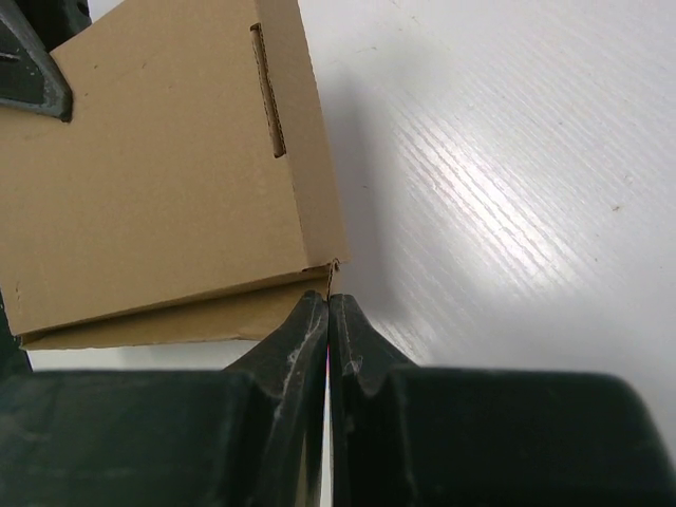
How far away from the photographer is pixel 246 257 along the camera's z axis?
0.152 m

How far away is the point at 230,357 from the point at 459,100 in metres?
0.193

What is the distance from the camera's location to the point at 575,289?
17.6 centimetres

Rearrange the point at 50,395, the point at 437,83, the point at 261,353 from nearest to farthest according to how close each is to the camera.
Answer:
the point at 50,395, the point at 261,353, the point at 437,83

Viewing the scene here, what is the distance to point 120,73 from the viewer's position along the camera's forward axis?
176mm

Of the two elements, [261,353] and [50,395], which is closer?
[50,395]

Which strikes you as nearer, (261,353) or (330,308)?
(261,353)

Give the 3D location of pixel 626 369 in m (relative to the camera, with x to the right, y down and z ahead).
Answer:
(0.117, 0.048, 0.165)

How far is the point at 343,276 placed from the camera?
22.4cm

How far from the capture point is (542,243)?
184 mm

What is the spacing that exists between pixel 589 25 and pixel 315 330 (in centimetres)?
19.0

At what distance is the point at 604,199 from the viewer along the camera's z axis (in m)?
0.176

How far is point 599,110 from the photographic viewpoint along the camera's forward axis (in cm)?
18.1

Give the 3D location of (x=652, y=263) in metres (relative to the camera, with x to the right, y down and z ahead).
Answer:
(0.128, 0.005, 0.166)

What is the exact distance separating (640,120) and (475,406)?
0.196m

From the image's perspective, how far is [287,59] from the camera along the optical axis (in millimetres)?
154

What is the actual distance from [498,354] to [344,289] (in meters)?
0.082
